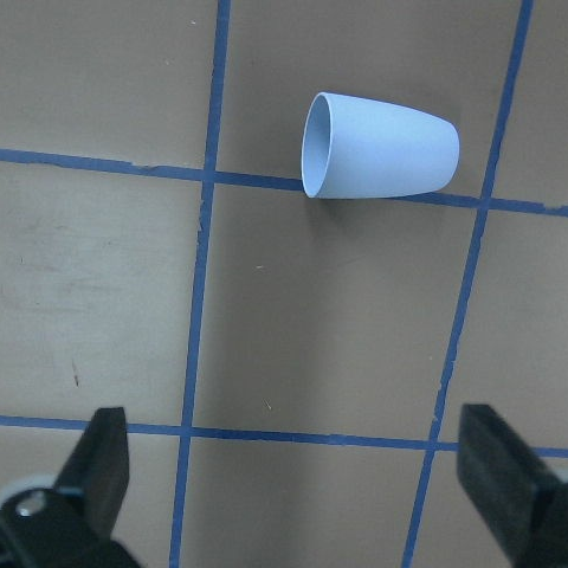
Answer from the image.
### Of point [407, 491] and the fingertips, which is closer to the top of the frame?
the fingertips

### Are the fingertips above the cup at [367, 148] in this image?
no

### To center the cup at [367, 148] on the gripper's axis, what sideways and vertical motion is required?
6.3 cm to the right, 8.3 cm up

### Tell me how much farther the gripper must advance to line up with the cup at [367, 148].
25.1 cm

